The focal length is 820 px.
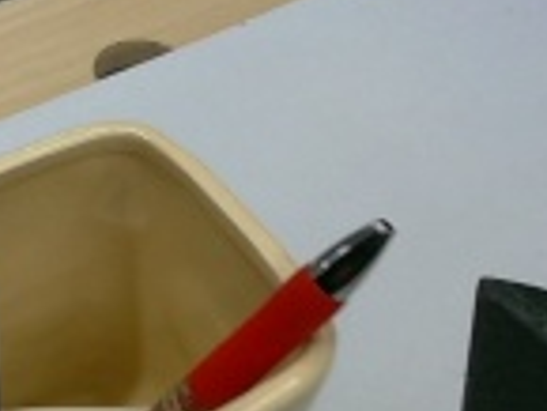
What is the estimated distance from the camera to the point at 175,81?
0.385m

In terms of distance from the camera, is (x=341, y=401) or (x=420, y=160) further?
(x=420, y=160)

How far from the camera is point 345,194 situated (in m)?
0.357

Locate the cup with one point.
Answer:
[99,394]

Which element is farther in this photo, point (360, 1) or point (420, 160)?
point (360, 1)

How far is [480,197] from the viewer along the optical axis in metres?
0.373

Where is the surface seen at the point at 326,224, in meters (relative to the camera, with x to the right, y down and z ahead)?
(0.020, 0.008, 0.344)

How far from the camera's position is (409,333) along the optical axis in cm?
31.5

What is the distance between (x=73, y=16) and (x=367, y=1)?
0.514 feet

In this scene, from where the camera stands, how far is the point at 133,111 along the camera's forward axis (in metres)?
0.365

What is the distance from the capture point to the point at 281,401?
0.154 meters

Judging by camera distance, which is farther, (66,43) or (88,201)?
(66,43)

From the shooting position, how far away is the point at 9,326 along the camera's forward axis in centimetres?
21.4

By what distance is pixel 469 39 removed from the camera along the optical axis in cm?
45.1

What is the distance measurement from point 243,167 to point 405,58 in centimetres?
12.2

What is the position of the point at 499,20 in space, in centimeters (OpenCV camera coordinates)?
(11.8, -9.7, 46.7)

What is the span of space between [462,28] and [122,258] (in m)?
0.294

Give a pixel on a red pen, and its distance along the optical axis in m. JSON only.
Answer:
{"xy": [254, 356], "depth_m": 0.162}
